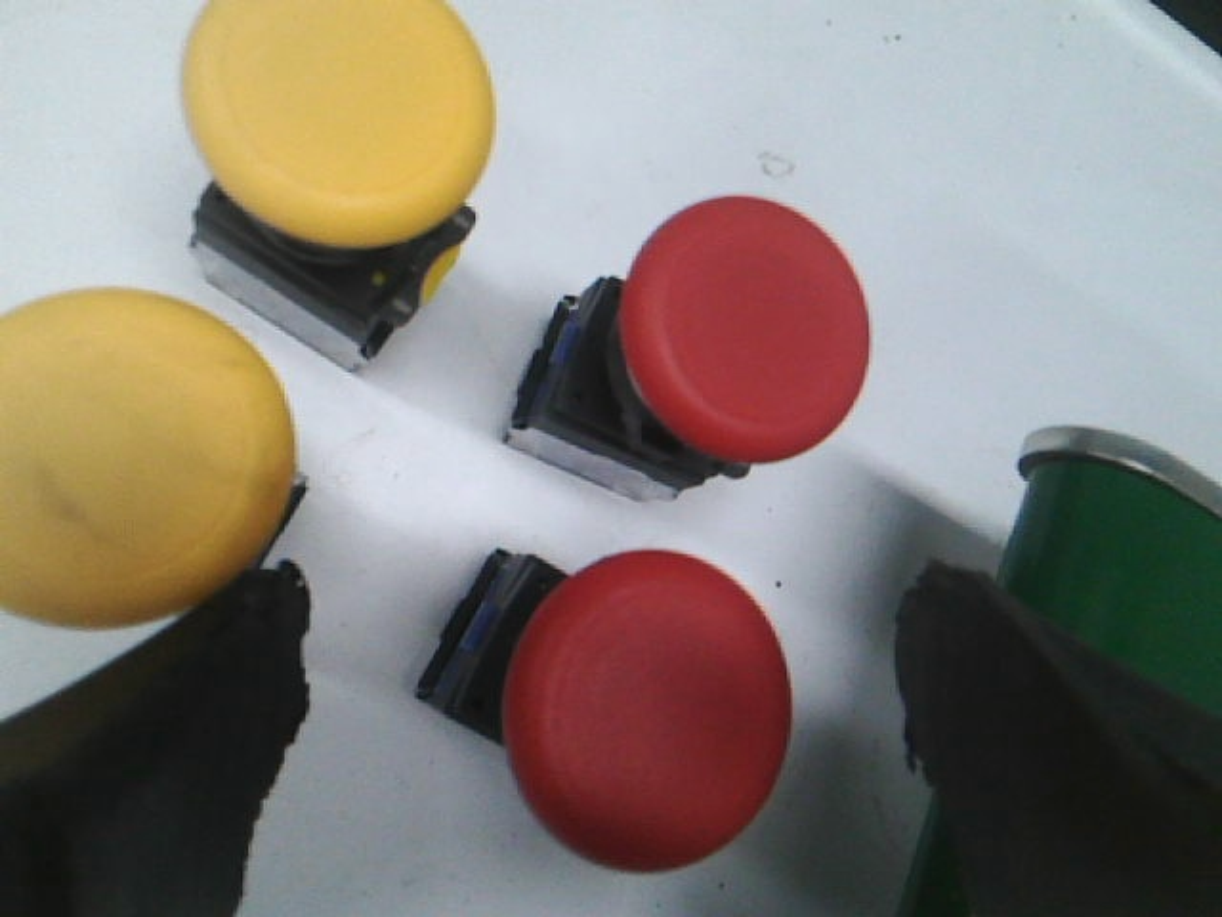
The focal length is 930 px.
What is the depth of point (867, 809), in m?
0.206
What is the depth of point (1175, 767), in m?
0.070
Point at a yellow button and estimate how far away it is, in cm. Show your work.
Location: (146, 444)
Edges: (147, 293), (147, 619)
Apparent span = 619 - 293 = 326 px
Real span ≈ 3.8 cm
Depth = focal length × real span / apparent span = 930 × 3.8 / 326 = 10.8 cm
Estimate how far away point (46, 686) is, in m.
0.161
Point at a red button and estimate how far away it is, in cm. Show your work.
Location: (646, 686)
Edges: (646, 553), (646, 870)
Apparent span = 870 - 553 = 317 px
Real span ≈ 3.8 cm
Depth = focal length × real span / apparent span = 930 × 3.8 / 317 = 11.1 cm
